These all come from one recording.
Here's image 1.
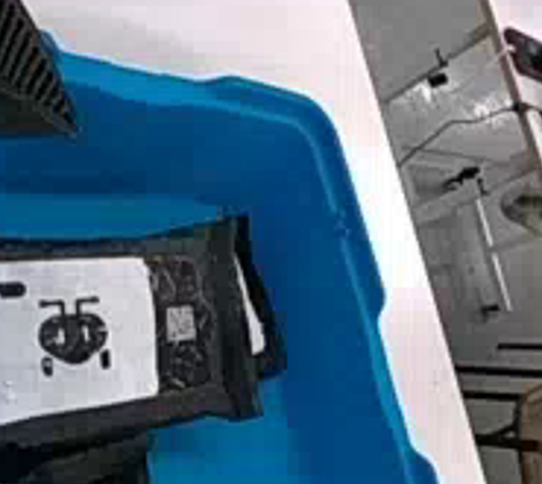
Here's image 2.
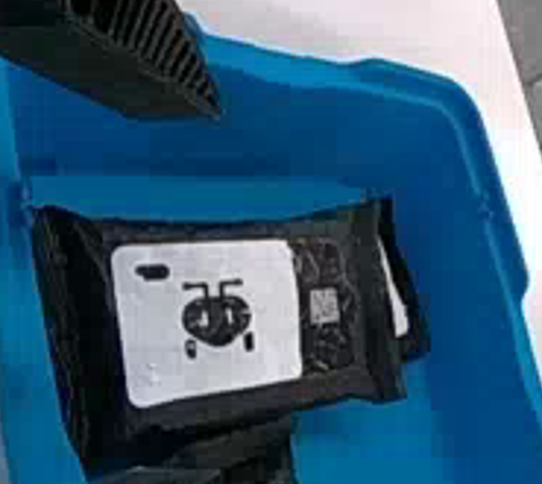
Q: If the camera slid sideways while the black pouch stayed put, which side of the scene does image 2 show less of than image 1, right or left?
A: Right
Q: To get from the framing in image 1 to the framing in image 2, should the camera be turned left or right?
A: Left
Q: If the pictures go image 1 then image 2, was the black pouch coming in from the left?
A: Yes
